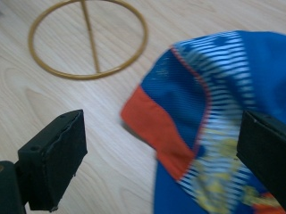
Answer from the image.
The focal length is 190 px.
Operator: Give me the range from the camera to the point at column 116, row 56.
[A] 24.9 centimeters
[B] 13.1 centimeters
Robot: A
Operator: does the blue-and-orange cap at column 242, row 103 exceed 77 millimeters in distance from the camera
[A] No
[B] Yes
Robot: B
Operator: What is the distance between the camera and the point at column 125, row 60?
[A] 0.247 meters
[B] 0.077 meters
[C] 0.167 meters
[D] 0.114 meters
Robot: A
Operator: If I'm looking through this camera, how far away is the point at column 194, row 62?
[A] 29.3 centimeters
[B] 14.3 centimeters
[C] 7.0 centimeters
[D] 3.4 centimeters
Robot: B
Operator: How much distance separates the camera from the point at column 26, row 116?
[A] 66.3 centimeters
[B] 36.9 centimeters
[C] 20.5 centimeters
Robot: C
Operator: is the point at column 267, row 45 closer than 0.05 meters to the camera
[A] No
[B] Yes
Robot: A
